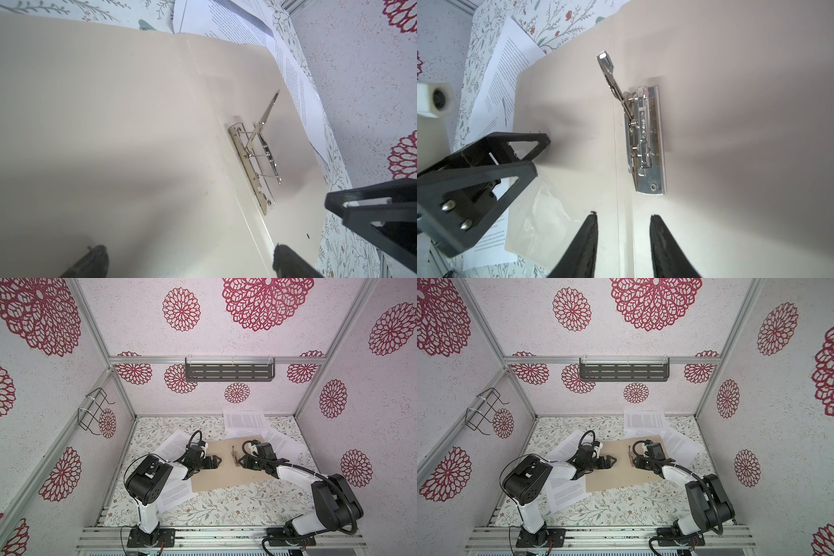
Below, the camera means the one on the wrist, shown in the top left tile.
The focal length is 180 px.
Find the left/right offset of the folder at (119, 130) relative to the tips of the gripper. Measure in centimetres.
It's 4.4 centimetres left.
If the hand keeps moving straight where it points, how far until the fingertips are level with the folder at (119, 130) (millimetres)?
Still 44 millimetres.
